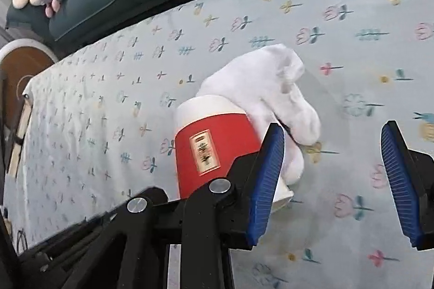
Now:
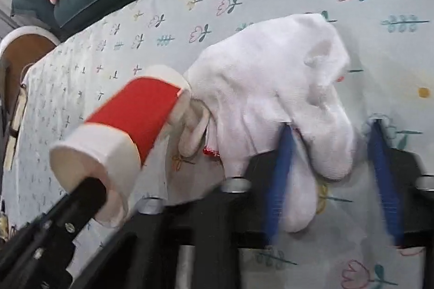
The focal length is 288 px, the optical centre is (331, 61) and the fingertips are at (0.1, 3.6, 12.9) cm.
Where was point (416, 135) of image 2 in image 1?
[379, 107]
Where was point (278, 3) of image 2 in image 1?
[280, 21]
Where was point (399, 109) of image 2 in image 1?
[367, 90]
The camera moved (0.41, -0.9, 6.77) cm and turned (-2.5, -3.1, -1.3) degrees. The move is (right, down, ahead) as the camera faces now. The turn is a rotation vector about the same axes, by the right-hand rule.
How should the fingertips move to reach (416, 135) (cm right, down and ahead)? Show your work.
In image 1: (379, 107)
Lens distortion: small
Without the rotation = (379, 107) rotated by (2.5, 3.1, 1.3) degrees = (394, 96)
Parallax in y = 96 - 135 = -39 px
Pixels from centre = 96 - 61 = 35 px
Depth = (focal length * move down - pixels from centre * move ahead) / parallax = (288 * (-0.9) - 35 * 6.77) / (-39) = (-259.2 - 236.95) / (-39) = -496.15 / (-39) = 12.7 cm
Right of the camera: about 4.0 cm
Down from the camera: about 3.5 cm
From the fingertips = (right, down, depth) - fingertips = (4.0, 3.5, 12.7) - (0.1, 3.6, 12.9) = (3.9, -0.1, -0.2) cm
Between the fingers? maybe
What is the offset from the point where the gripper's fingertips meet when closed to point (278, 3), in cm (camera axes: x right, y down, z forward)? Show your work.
In image 1: (280, 21)
Lens distortion: small
Without the rotation = (280, 21) rotated by (2.5, 3.1, 1.3) degrees = (297, 8)
Parallax in x = 297 - 278 = 19 px
Pixels from centre = 297 - 331 = -34 px
Depth = (focal length * move right - pixels from centre * move ahead) / parallax = (288 * 0.41 - (-34) * 6.77) / 19 = (118.08 - (-230.18)) / 19 = 348.26 / 19 = 18.3 cm
Right of the camera: about -3.5 cm
Down from the camera: about -3.8 cm
From the fingertips = (right, down, depth) - fingertips = (-3.5, -3.8, 18.3) - (0.1, 3.6, 12.9) = (-3.6, -7.4, 5.4) cm
Between the fingers? no
